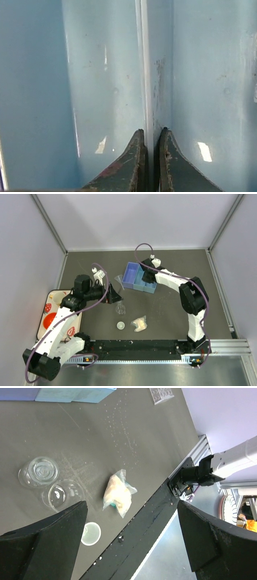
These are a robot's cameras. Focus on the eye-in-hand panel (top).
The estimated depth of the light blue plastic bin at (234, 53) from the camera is 16.2 cm.
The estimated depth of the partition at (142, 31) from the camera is 11.3 cm.
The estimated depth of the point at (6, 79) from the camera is 15.6 cm.
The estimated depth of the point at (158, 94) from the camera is 13.8 cm.
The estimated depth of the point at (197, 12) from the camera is 16.3 cm.
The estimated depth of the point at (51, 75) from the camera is 18.5 cm.
